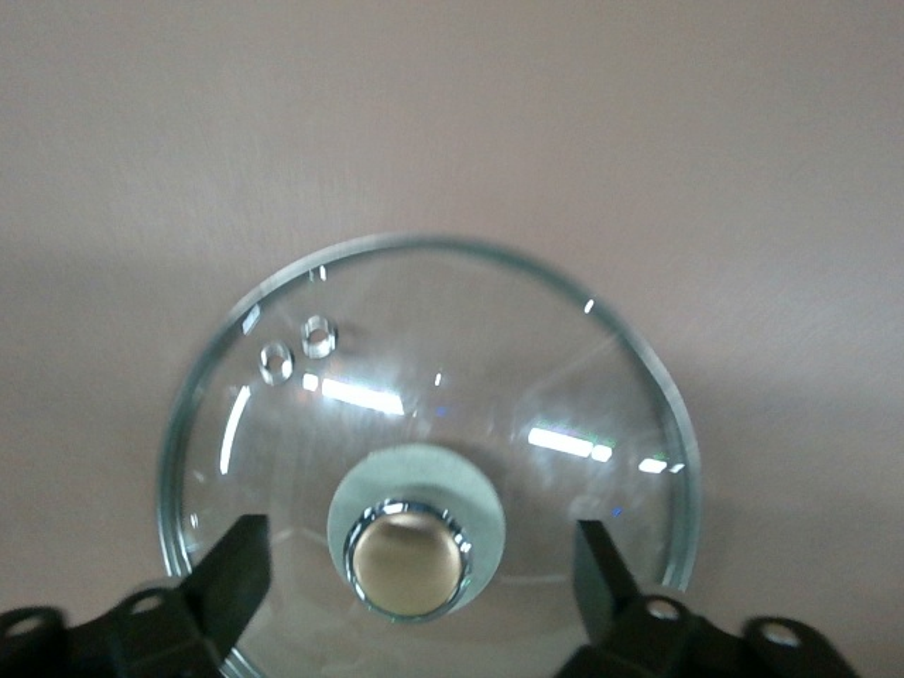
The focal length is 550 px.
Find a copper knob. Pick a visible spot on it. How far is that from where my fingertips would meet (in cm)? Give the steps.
Where the fingertips would meet: pixel (422, 552), depth ≈ 16.4 cm
Copper knob: pixel (410, 562), depth ≈ 18.4 cm
Forward = object depth − fingertip depth = 18.4 − 16.4 = 2.0 cm
Right of the fingertips ≈ -0.5 cm
Down from the fingertips ≈ 1.1 cm
Straight-line distance = √(forward² + right² + down²) = √(2.0² + (-0.5)² + 1.1²) = 2.3 cm
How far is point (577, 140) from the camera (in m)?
0.236
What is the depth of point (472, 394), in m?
0.243
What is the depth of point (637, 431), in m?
0.243
